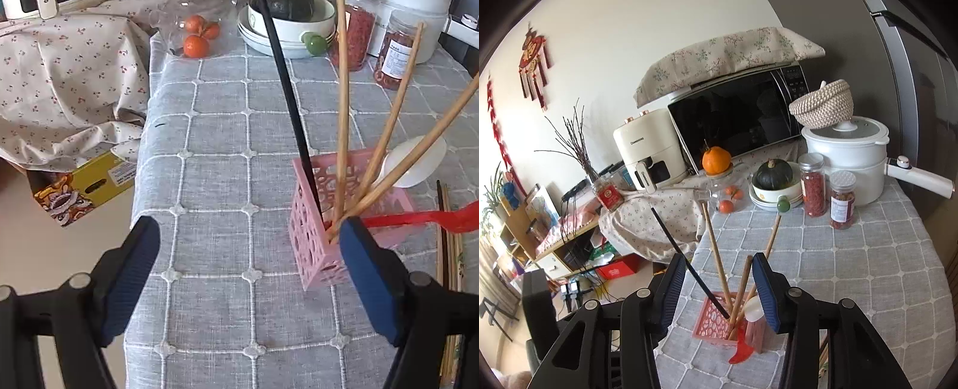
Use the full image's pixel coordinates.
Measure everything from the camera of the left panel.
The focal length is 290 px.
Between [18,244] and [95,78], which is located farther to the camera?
[18,244]

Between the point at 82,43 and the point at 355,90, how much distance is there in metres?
0.461

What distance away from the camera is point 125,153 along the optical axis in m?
0.591

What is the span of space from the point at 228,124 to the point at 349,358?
29.2cm

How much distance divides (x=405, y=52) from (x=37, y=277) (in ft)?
2.760

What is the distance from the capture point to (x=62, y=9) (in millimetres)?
378

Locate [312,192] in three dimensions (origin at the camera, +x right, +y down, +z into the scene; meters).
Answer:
(0.050, 0.000, 0.198)

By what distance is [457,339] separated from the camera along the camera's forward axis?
196 millimetres

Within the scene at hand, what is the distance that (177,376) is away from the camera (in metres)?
0.205

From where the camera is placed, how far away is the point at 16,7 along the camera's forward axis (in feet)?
1.102

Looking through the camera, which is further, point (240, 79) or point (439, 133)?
point (240, 79)

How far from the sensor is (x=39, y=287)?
0.536m

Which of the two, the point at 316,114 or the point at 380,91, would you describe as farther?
the point at 380,91

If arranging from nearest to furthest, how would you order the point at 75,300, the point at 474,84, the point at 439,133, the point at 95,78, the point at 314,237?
the point at 75,300
the point at 474,84
the point at 439,133
the point at 314,237
the point at 95,78

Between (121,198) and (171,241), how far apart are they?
0.450 m

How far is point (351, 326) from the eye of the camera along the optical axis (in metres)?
0.226

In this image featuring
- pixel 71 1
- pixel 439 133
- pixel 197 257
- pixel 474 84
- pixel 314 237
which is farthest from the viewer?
pixel 71 1

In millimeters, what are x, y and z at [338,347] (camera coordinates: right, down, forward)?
(80, 133, 215)

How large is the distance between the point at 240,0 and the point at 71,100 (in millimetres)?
375

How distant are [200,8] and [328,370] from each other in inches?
19.31

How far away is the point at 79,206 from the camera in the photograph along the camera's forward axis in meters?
0.608

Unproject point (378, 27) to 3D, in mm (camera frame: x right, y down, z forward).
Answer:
(227, -262, 379)

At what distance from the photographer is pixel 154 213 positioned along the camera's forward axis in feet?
0.960
